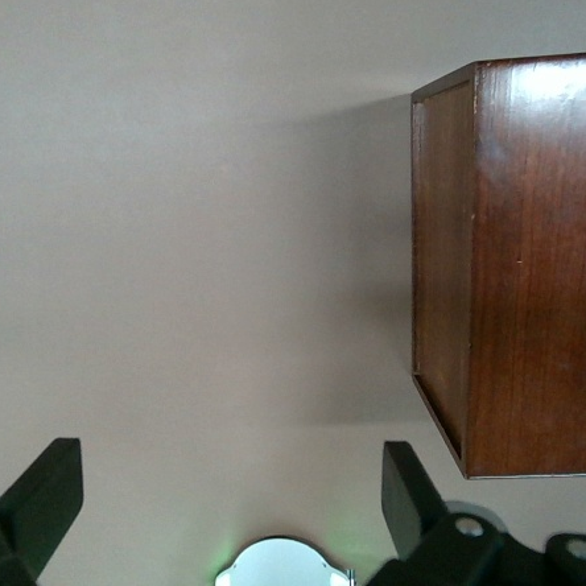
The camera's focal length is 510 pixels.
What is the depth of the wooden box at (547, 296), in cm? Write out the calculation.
Real span: about 33.7 cm
Opposite edges: (547, 57), (547, 473)
Span in the image = 473 - 57 = 416 px
Depth = focal length * real span / span in the image = 510 * 33.7 / 416 = 41.3 cm
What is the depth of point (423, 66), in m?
0.564
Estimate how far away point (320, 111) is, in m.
0.581
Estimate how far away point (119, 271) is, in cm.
63.6
